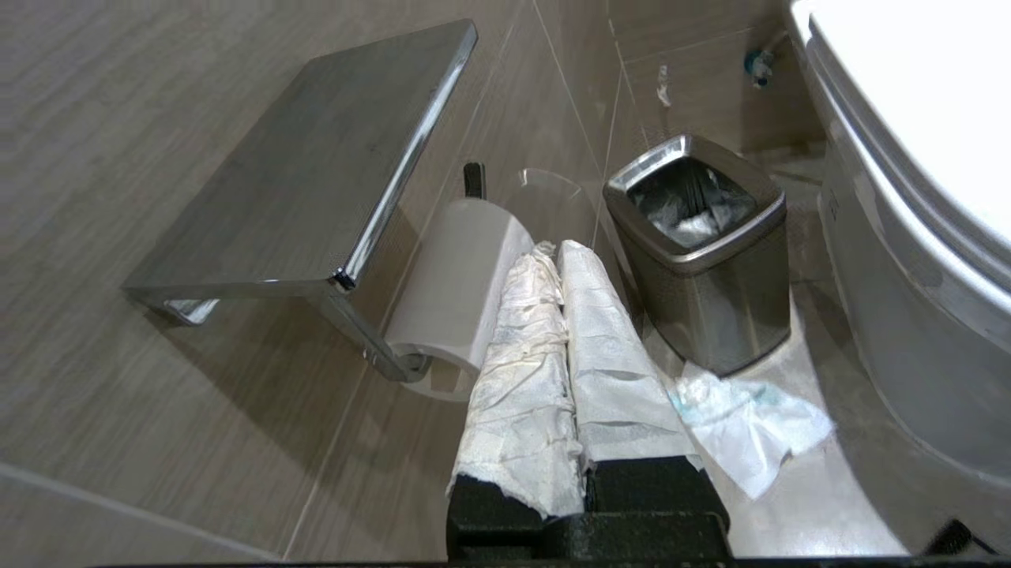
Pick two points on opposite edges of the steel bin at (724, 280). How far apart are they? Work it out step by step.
Actual span ≈ 37.4 cm
Edges: (672, 137), (755, 362)
Span in the image = √((755 − 672)² + (362 − 137)²) = 240 px
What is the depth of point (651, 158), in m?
0.797
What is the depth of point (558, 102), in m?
0.670
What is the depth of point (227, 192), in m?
0.217
